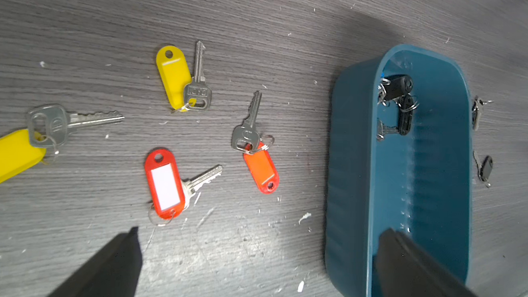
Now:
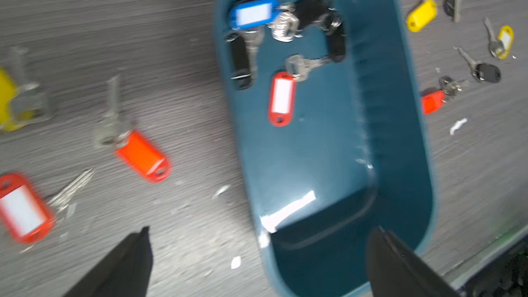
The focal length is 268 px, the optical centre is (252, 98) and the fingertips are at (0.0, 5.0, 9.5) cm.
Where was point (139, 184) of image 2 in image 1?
[251, 191]
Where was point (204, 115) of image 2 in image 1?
[308, 146]
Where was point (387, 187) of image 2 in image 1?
[420, 251]
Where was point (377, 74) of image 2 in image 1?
[434, 154]
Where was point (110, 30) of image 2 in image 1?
[264, 53]
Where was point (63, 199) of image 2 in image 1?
[196, 185]
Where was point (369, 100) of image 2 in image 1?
[420, 173]
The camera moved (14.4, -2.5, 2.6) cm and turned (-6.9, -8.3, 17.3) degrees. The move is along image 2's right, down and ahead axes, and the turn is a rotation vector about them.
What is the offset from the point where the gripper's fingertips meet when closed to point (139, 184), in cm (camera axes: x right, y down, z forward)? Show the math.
Match in image 1: (251, 191)
Lens distortion: small
Without the rotation = (251, 191) rotated by (6.9, 8.3, -17.3) degrees = (312, 148)
Shift in x = 312 - 139 = 173 px
Pixels from centre = 312 - 252 = 60 px
Depth = (focal length * move right - pixels from centre * move ahead) / shift = (268 * 14.4 - 60 * 2.6) / 173 = (3859.2 - 156) / 173 = 3703.2 / 173 = 21.4 cm
Right of the camera ≈ -9.0 cm
Down from the camera ≈ 6.4 cm
From the fingertips = (right, down, depth) - fingertips = (-9.0, 6.4, 21.4) - (0.0, 5.0, 9.5) = (-9.0, 1.4, 11.9) cm
Between the fingers? no
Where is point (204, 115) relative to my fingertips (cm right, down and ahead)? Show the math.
Match in image 1: (308, 146)
Lens distortion: small
Without the rotation = (308, 146) rotated by (6.9, 8.3, -17.3) degrees = (356, 90)
Shift in x = 356 - 204 = 152 px
Pixels from centre = 356 - 252 = 104 px
Depth = (focal length * move right - pixels from centre * move ahead) / shift = (268 * 14.4 - 104 * 2.6) / 152 = (3859.2 - 270.4) / 152 = 3588.8 / 152 = 23.6 cm
Right of the camera = (x - centre x) * depth / focal length = (204 - 252) * 23.6 / 268 = -4.2 cm
Down from the camera = (y - centre y) * depth / focal length = (115 - 98) * 23.6 / 268 = 1.5 cm
From the fingertips = (right, down, depth) - fingertips = (-4.2, 1.5, 23.6) - (0.0, 5.0, 9.5) = (-4.2, -3.5, 14.1) cm
Between the fingers? no
